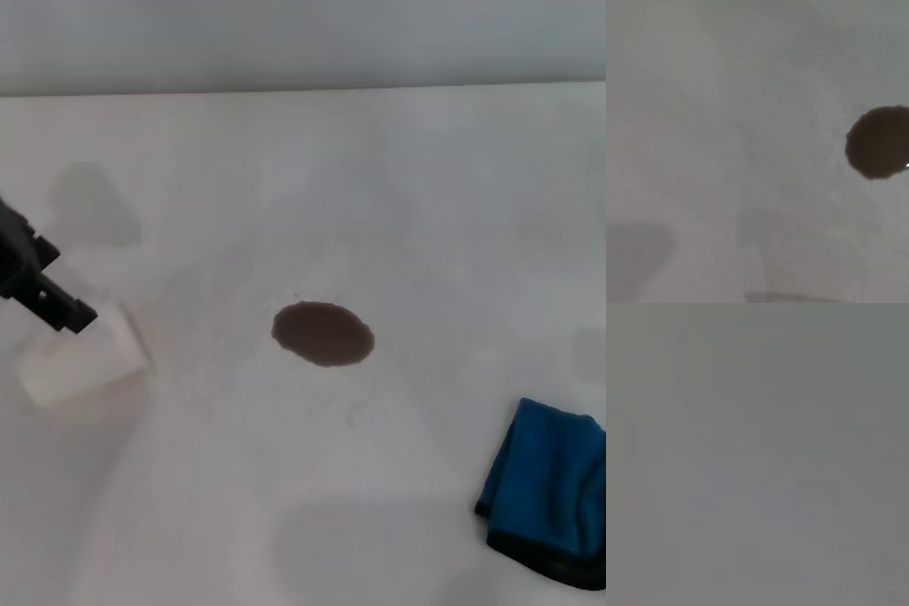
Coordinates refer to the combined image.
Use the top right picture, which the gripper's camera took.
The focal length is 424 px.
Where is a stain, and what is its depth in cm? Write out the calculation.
Position in the image: (888, 142)
Opposite edges: (873, 108), (900, 172)
Apparent span = √((900 − 873)² + (172 − 108)²) = 69 px
Real span ≈ 6.2 cm
Distance = focal length × real span ÷ apparent span = 424 × 6.2 ÷ 69 = 38.1 cm
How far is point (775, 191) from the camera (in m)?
0.339
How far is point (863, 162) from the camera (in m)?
0.360
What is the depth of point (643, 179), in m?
0.328
